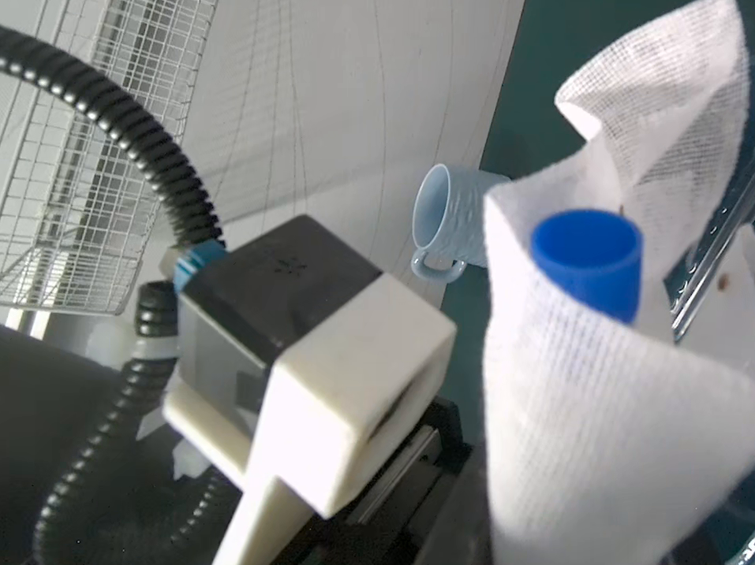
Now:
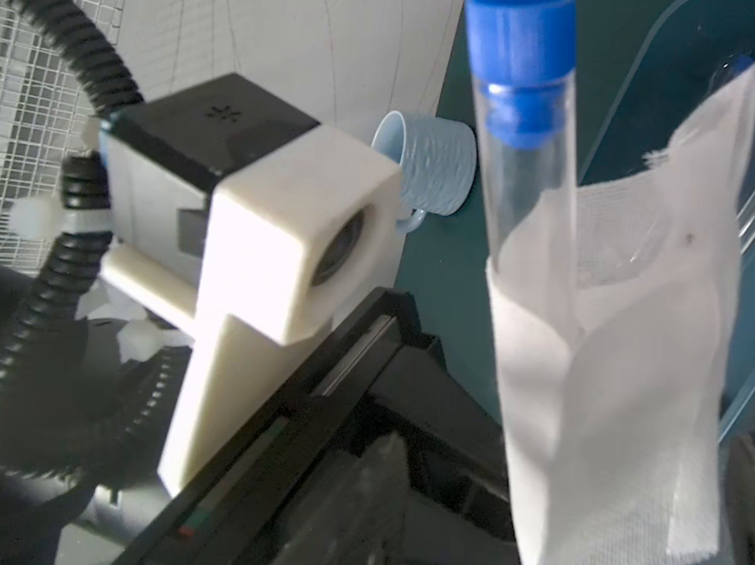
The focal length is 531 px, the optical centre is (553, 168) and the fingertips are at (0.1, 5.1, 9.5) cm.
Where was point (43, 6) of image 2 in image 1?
[128, 124]
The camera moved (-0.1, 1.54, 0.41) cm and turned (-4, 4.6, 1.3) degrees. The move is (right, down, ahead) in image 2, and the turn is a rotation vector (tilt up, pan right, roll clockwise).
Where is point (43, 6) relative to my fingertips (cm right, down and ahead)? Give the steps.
In image 1: (128, 124)
Lens distortion: small, but non-square pixels can throw off triangulation
Depth ≈ 11.9 cm
Right of the camera ≈ -11.5 cm
Down from the camera ≈ -3.4 cm
From the fingertips = (right, down, depth) - fingertips = (-11.5, -3.4, 11.9) - (0.1, 5.1, 9.5) = (-11.6, -8.5, 2.4) cm
Between the fingers? no
